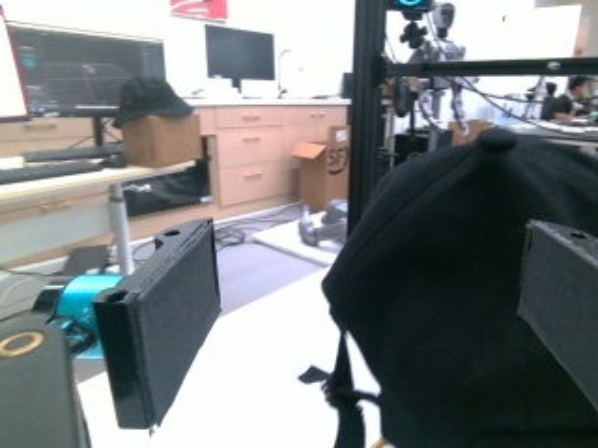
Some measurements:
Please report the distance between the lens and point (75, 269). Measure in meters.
Estimated at 2.156 meters.
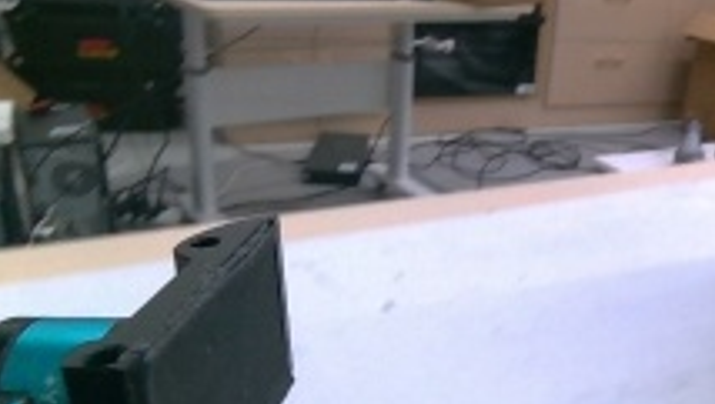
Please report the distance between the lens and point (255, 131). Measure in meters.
Estimated at 2.815 meters.
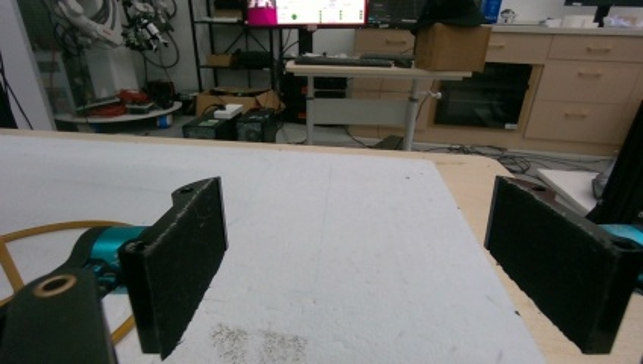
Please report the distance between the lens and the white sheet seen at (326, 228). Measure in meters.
Estimated at 0.270 meters.
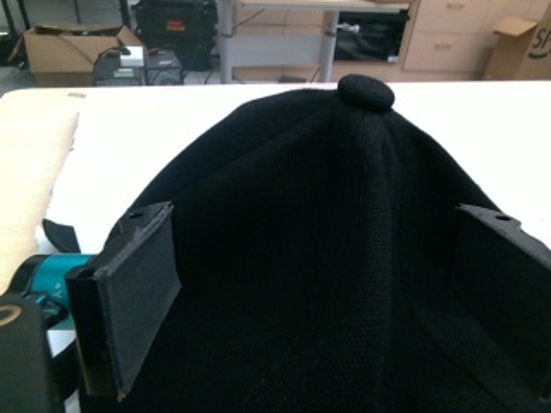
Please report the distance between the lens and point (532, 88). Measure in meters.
Estimated at 0.559 meters.
